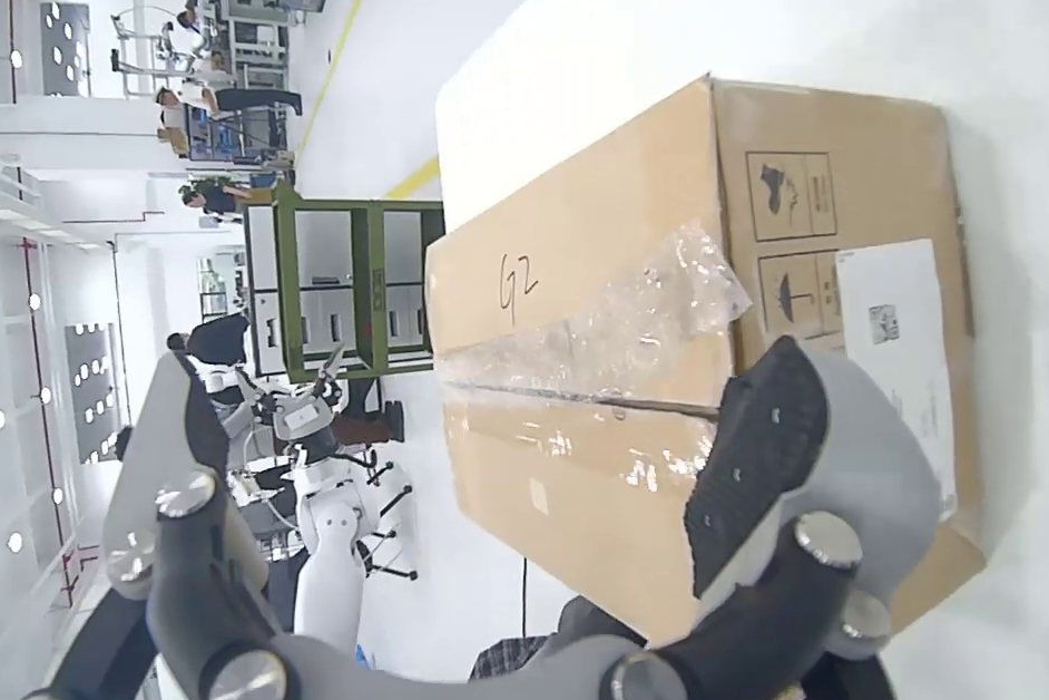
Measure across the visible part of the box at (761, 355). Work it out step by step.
Physical span ≈ 34.3 cm
Edge pixels: (439, 373), (971, 344)
Span in pixels = √((971 - 439)² + (373 - 344)²) = 533 px
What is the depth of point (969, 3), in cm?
22.6
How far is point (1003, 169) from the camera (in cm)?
22.5
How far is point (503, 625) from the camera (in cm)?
216.6
